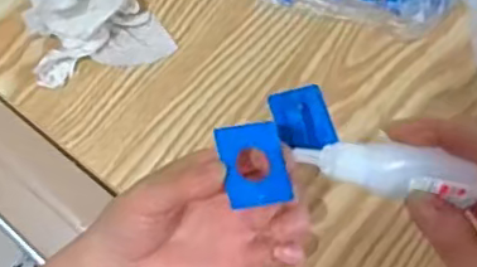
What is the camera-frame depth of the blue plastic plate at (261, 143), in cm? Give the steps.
Opposite edges: (243, 124), (262, 207)
True span across the line of sight ≈ 4.2 cm
Span in pixels = sqrt((262 - 243)^2 + (207 - 124)^2) = 85 px
Focal length ≈ 750 px
Depth = focal length * true span / span in pixels = 750 * 4.2 / 85 = 37.1 cm
